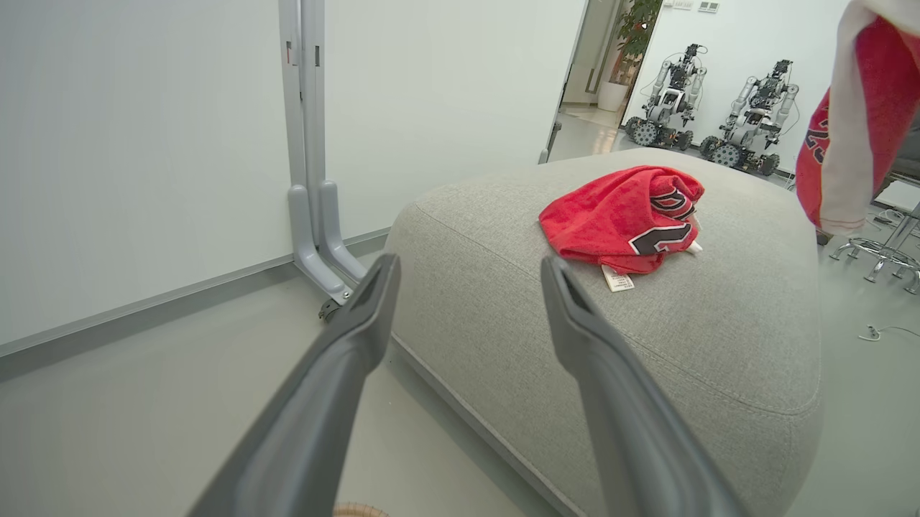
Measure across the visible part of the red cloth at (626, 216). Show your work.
Real span ≈ 11.8 cm
Edge pixels: (606, 175), (653, 270)
Span in pixels = √((653 - 606)² + (270 - 175)²) = 106 px
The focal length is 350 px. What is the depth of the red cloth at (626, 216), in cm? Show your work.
Depth = focal length × real span / span in pixels = 350 × 11.8 / 106 = 39.0 cm
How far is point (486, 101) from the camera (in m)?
1.04
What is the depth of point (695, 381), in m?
0.30
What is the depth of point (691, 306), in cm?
34.6
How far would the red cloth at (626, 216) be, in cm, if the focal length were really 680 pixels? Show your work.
Depth = focal length × real span / span in pixels = 680 × 11.8 / 106 = 75.7 cm
